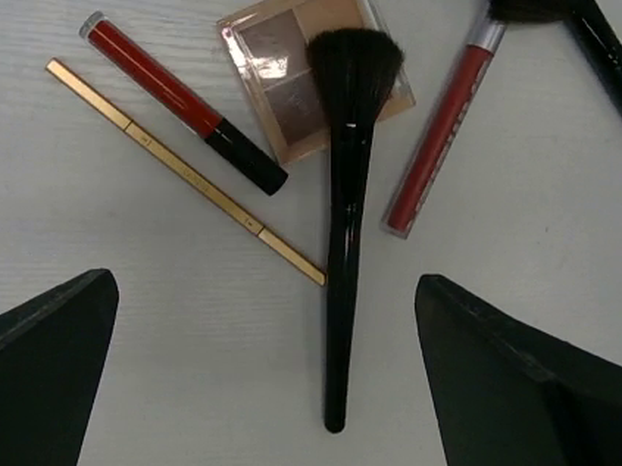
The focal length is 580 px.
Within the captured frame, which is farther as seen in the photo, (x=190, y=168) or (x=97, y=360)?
(x=190, y=168)

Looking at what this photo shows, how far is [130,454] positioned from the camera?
271 millimetres

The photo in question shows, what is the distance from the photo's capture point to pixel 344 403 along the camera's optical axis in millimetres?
281

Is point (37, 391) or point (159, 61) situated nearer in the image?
point (37, 391)

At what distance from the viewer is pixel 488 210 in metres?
0.285

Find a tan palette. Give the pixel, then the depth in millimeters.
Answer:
(280,77), 245 millimeters

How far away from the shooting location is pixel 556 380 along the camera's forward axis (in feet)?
0.265

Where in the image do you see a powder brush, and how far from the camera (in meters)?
(337, 282), 0.264 meters

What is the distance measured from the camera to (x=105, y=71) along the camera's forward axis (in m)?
0.234

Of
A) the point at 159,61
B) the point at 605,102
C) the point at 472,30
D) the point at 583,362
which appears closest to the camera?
the point at 583,362

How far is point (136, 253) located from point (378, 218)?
0.113m

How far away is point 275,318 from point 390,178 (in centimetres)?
8.5

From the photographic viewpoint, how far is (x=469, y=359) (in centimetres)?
11.2

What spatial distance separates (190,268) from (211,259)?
0.010 metres

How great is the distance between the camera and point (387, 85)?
242 millimetres

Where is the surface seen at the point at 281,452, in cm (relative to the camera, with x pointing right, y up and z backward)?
(-1.5, -10.9, -28.8)

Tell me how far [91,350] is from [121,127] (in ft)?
0.423

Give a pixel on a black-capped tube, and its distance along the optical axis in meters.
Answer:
[183,103], 0.235 meters

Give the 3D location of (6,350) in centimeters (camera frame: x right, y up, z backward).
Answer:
(-5.0, -1.9, -9.2)

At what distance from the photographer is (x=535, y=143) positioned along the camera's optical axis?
0.931 ft

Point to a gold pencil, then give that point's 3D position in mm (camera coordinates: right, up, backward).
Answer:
(183,171), at (-55, 27, -245)

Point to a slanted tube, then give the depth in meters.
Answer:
(440, 143), 0.263 meters
